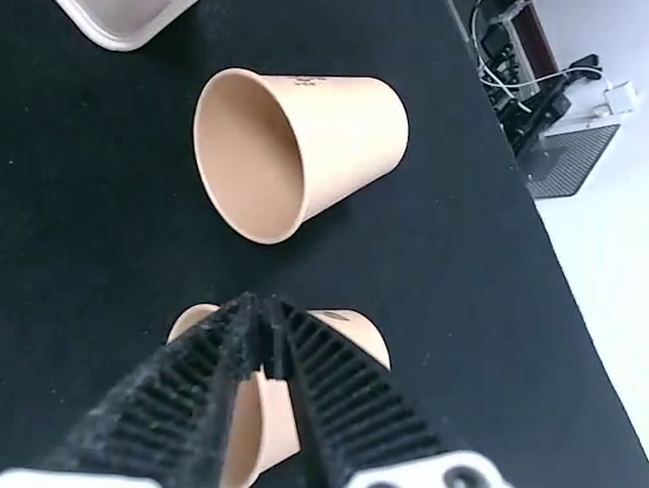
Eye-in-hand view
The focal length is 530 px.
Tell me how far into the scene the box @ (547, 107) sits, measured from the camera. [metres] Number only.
1.104
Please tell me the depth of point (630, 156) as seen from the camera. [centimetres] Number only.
94.3
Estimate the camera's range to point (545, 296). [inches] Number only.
15.6
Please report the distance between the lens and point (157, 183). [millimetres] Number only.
240
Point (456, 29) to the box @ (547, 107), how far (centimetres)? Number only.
84.8
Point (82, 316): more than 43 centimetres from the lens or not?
No
